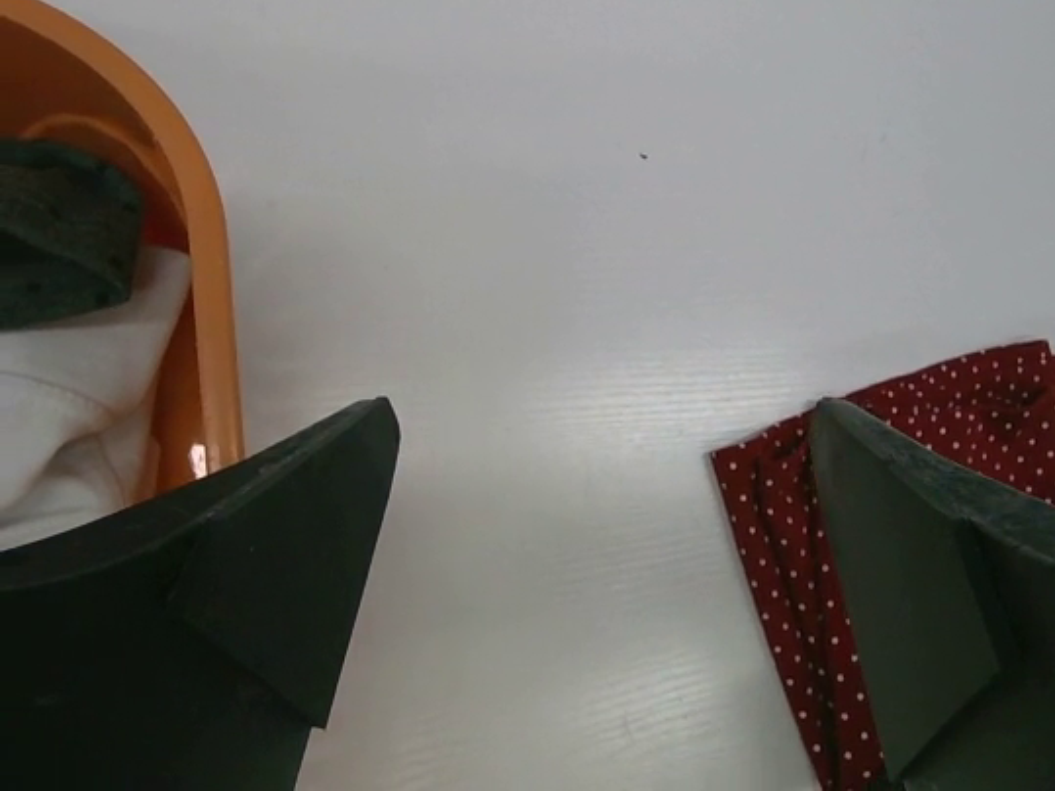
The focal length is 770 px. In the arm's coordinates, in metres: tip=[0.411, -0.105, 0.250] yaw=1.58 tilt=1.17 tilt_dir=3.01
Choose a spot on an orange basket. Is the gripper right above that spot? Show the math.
Orange basket: at (71, 87)
Spot straight below the gripper: (462, 486)
Offset right in the picture ≈ -0.134 m
Offset up in the picture ≈ 0.104 m
Picture right, in the arm's axes = (cos(yaw), sin(yaw)) = (cos(1.58), sin(1.58)) = (-0.009, 1.000)
Picture up, in the arm's axes = (-sin(yaw), cos(yaw)) = (-1.000, -0.009)
Move = offset right × picture right + offset up × picture up = -0.134 × (-0.009, 1.000) + 0.104 × (-1.000, -0.009) = (-0.103, -0.135) m
Target = tip + move = (0.411, -0.105) + (-0.103, -0.135) = (0.308, -0.240) m
Length of the move = √((-0.103)² + (-0.135)²) = 0.170 m
Lined up (within 0.02 m)? 0.170 ≥ 0.02, so no
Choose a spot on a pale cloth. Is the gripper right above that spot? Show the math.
Pale cloth: at (81, 453)
Spot straight below the gripper: (462, 486)
Offset right in the picture ≈ -0.136 m
Offset up in the picture ≈ 0.004 m
Picture right, in the arm's axes = (cos(yaw), sin(yaw)) = (cos(1.58), sin(1.58)) = (-0.009, 1.000)
Picture up, in the arm's axes = (-sin(yaw), cos(yaw)) = (-1.000, -0.009)
Move = offset right × picture right + offset up × picture up = -0.136 × (-0.009, 1.000) + 0.004 × (-1.000, -0.009) = (-0.003, -0.136) m
Target = tip + move = (0.411, -0.105) + (-0.003, -0.136) = (0.408, -0.241) m
Length of the move = √((-0.003)² + (-0.136)²) = 0.136 m
Lined up (within 0.02 m)? 0.136 ≥ 0.02, so no
